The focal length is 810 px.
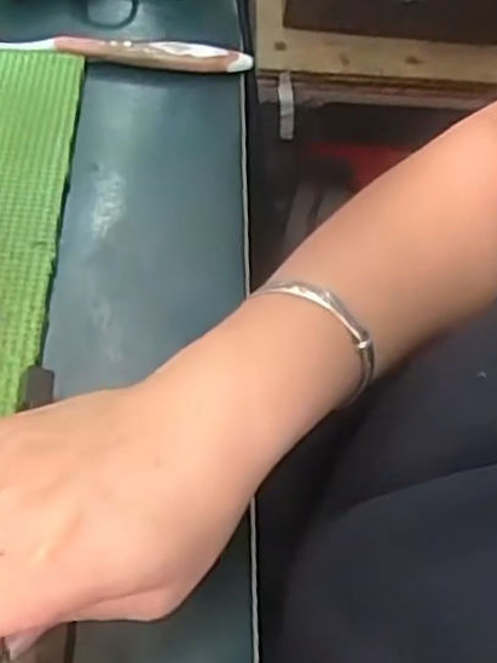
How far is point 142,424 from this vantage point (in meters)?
0.257

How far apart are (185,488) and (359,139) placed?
331mm

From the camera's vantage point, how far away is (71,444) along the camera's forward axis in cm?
25.2

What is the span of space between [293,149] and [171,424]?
0.316 m

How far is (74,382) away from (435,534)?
18.6 cm

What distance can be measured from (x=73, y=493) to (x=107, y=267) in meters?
0.167

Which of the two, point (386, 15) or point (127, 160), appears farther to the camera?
point (386, 15)

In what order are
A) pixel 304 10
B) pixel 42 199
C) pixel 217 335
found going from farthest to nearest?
1. pixel 304 10
2. pixel 42 199
3. pixel 217 335

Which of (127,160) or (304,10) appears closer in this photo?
(127,160)

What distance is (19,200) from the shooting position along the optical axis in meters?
0.392

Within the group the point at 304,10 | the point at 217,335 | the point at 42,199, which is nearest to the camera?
the point at 217,335

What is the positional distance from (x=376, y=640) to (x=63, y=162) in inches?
11.60

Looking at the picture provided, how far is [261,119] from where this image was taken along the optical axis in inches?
20.22

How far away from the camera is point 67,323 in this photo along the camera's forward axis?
1.203 feet

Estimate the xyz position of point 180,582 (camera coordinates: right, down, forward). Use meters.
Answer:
(-0.022, 0.079, 0.255)

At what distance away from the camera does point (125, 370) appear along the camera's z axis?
0.353 metres

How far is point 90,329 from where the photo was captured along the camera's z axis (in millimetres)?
363

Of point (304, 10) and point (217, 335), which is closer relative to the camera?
point (217, 335)

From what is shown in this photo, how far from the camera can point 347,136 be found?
520 mm

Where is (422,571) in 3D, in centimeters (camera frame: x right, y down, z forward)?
(4.3, 6.0, 20.7)

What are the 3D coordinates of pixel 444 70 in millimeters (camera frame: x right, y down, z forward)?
(119, -161, 513)

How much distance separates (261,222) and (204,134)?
0.150m

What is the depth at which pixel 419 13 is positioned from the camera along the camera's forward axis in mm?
509
